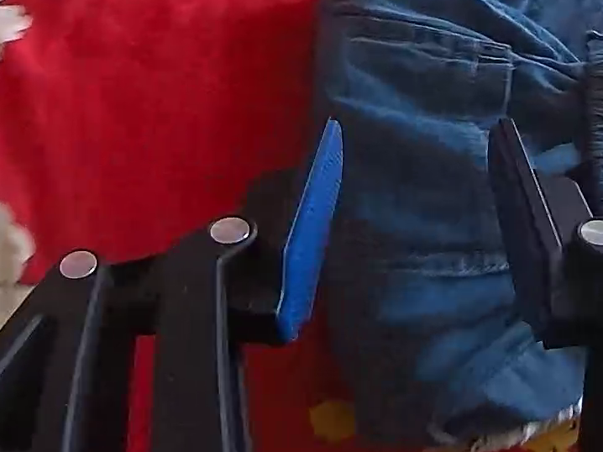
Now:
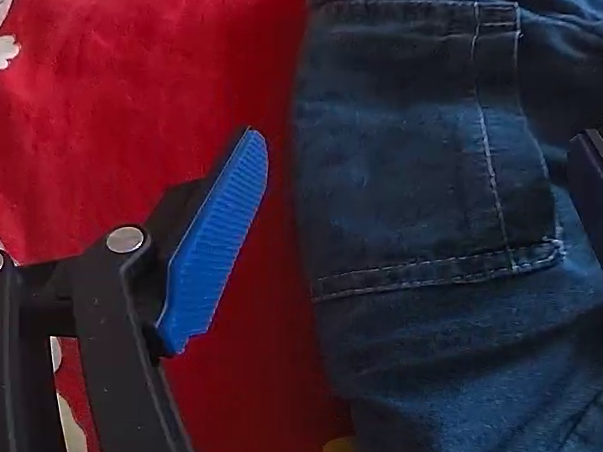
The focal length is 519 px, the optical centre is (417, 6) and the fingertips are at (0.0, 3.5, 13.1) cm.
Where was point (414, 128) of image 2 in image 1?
[423, 136]
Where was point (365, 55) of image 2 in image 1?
[383, 68]
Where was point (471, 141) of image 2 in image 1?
[473, 152]
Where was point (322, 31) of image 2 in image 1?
[344, 41]
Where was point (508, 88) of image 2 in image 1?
[498, 109]
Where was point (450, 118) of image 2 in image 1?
[455, 131]
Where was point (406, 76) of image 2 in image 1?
[417, 91]
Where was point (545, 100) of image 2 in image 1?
[527, 120]
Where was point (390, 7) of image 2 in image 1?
[405, 28]
